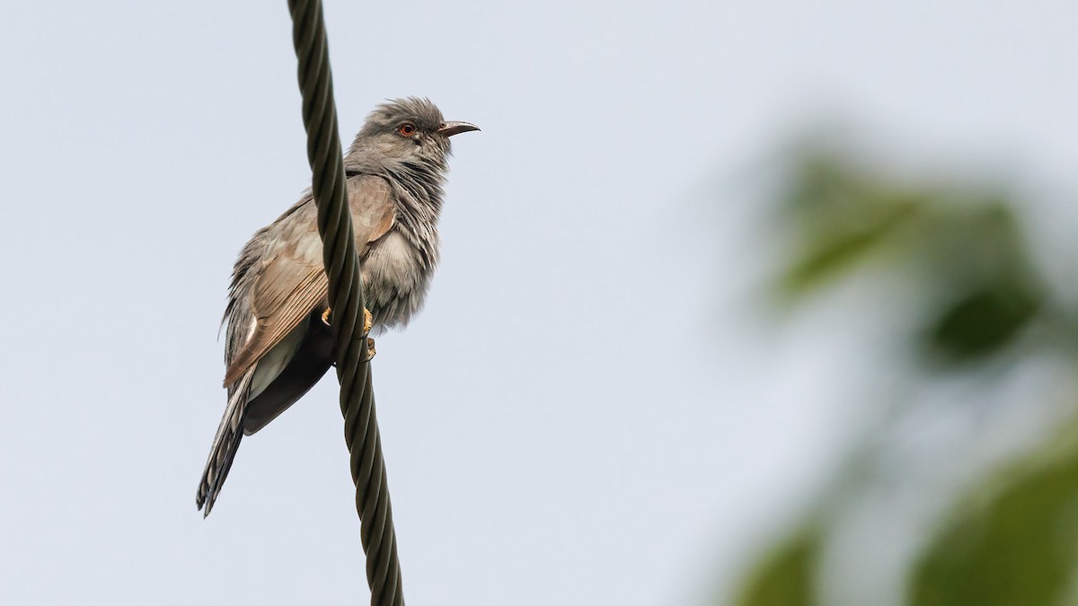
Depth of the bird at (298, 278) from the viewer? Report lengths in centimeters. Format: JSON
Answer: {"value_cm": 73.3}
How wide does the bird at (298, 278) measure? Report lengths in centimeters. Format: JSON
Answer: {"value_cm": 7.6}
